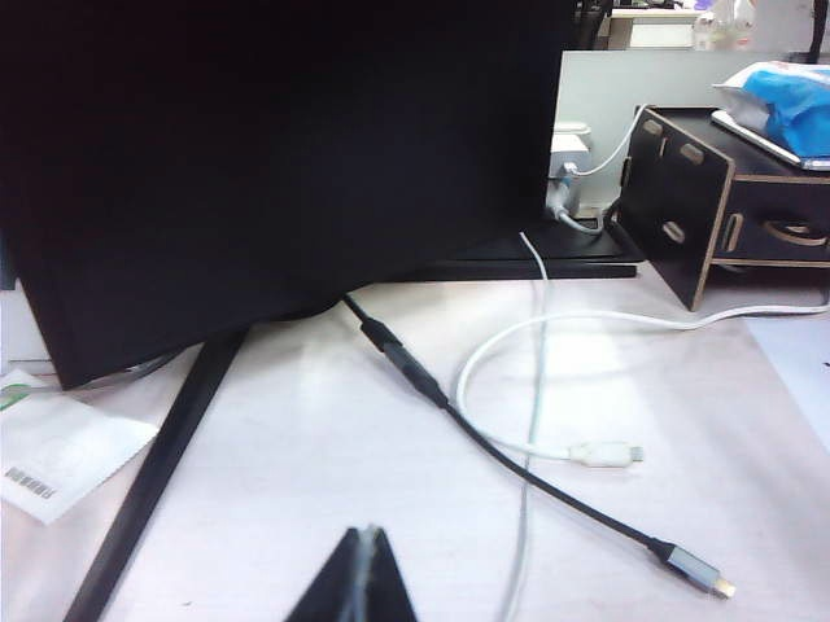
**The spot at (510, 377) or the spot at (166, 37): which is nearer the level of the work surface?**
The spot at (510, 377).

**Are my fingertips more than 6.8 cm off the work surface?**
Yep.

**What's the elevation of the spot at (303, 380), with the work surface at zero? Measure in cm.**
~0.0 cm.

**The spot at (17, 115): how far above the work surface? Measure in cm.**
~18.2 cm.

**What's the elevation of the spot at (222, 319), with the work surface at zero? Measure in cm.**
~5.6 cm.

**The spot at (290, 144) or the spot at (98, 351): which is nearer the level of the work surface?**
The spot at (98, 351).

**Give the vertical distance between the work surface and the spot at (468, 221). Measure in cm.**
~7.0 cm.

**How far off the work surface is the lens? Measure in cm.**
~23.4 cm.

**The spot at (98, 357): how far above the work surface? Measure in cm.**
~5.7 cm.

